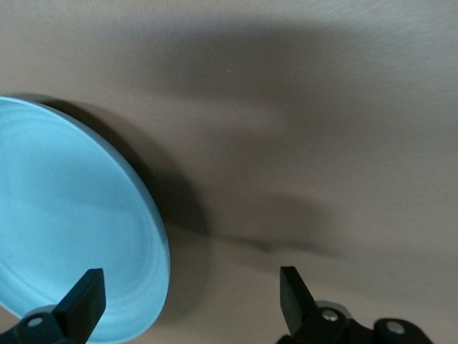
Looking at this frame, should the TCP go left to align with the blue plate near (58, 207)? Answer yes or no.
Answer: yes
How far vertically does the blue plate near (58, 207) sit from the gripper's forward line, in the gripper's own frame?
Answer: Should be 0.020 m up.
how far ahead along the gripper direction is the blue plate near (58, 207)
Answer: 0.059 m more.
